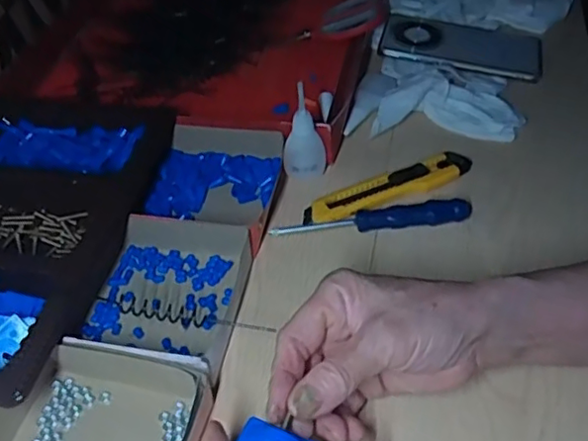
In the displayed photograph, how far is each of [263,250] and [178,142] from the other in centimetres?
14.3

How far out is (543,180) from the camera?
1.705ft

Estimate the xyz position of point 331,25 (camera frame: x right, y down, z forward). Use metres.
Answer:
(0.039, -0.205, 0.641)

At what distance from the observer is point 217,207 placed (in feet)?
1.675

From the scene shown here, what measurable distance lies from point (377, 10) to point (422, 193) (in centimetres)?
24.6

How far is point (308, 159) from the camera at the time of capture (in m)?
0.518

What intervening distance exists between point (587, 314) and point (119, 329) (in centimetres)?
30.6

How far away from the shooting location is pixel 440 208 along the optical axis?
0.479 meters

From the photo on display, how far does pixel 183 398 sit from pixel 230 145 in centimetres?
23.7

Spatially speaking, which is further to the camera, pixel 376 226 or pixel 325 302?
pixel 376 226

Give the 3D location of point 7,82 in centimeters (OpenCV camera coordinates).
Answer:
(-28.4, -13.7, 60.6)

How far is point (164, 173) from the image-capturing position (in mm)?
538

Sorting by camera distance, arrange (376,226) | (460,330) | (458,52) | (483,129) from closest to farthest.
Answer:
(460,330) → (376,226) → (483,129) → (458,52)

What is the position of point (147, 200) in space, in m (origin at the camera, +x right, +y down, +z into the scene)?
(-0.122, -0.017, 0.507)

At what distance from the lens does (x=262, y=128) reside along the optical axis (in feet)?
1.721

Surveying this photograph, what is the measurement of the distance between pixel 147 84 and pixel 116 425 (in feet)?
1.235

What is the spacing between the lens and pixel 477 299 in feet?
1.122

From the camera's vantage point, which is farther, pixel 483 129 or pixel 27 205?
pixel 483 129

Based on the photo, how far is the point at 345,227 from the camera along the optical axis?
1.596 ft

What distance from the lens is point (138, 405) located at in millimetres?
390

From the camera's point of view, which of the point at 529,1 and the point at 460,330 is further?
the point at 529,1

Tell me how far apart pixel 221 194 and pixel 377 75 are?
205 mm

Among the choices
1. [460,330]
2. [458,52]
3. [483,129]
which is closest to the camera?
[460,330]
